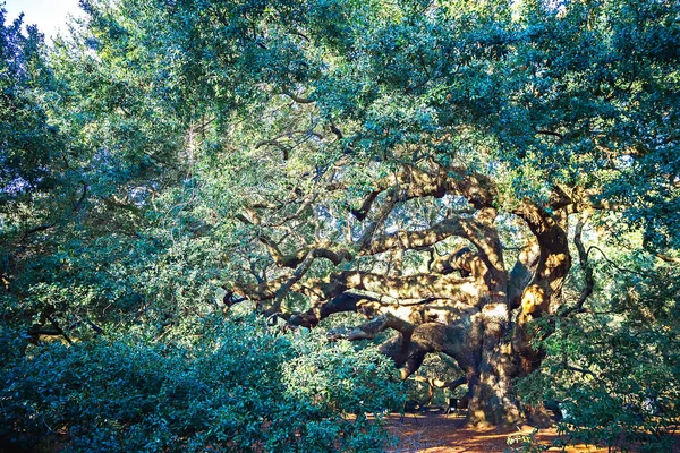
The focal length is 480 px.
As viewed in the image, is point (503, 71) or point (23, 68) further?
point (23, 68)

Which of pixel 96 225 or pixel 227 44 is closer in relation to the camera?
pixel 227 44

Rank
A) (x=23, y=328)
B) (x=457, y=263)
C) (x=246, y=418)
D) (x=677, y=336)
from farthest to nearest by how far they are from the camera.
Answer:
(x=457, y=263)
(x=677, y=336)
(x=23, y=328)
(x=246, y=418)

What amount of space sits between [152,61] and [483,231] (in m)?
6.37

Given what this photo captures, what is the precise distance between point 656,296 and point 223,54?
713 cm

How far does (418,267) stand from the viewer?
13.6 m

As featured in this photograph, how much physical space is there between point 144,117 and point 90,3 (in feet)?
12.7

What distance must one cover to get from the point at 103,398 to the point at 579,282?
40.6ft

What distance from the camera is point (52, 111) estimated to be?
7.62 m

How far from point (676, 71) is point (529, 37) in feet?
6.10

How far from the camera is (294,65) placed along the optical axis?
658 centimetres

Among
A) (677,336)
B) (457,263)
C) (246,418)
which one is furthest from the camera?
(457,263)

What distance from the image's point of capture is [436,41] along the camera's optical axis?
5738mm

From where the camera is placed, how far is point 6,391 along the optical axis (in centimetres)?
415

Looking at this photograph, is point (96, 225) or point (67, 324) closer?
point (67, 324)

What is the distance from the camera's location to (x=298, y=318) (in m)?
11.1

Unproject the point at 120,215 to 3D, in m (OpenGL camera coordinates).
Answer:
(-4.14, 0.20, -9.09)

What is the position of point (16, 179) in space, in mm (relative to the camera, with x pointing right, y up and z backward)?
(-5063, 736, -7527)

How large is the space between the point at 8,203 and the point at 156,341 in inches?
160

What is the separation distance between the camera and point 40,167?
7.80 m

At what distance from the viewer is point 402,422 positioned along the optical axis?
11023 millimetres

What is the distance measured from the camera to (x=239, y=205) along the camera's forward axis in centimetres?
726

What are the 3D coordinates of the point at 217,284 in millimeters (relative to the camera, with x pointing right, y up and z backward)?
(-1733, -823, -6781)
